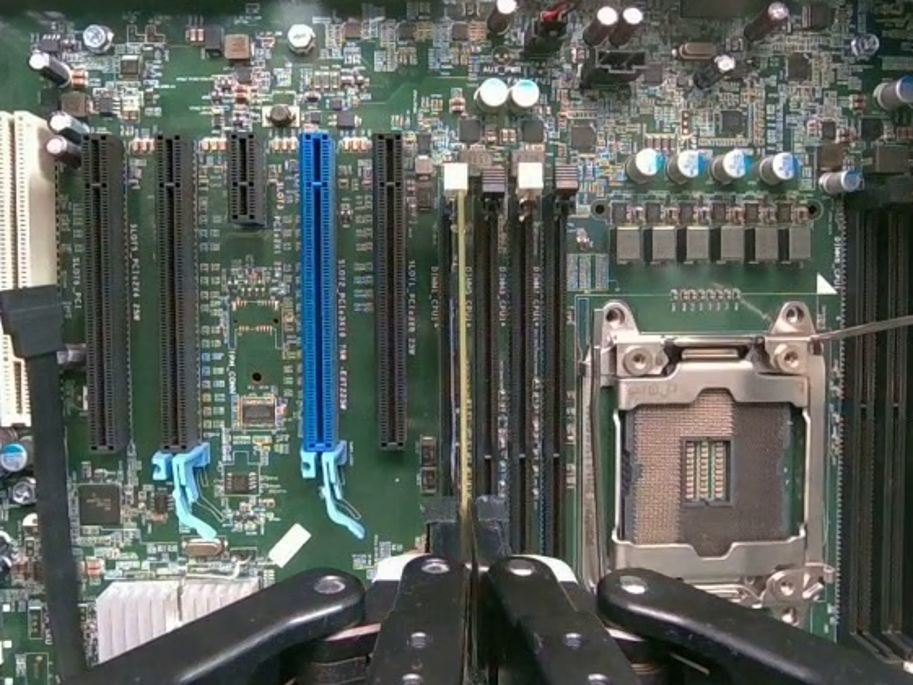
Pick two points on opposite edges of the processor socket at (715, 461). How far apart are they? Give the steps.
Physical span ~ 6.6 cm
Edge pixels: (615, 465), (825, 457)
Span in the image = sqrt((825 - 615)**2 + (465 - 457)**2) = 210 px
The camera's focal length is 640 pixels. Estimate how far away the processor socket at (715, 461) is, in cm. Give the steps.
Depth = focal length * physical span / span in the image = 640 * 6.6 / 210 = 20.1 cm
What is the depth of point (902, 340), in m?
0.20
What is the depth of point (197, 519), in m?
0.18
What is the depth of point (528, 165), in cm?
17.3
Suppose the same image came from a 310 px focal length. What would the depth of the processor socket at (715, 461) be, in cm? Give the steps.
Depth = focal length * physical span / span in the image = 310 * 6.6 / 210 = 9.7 cm
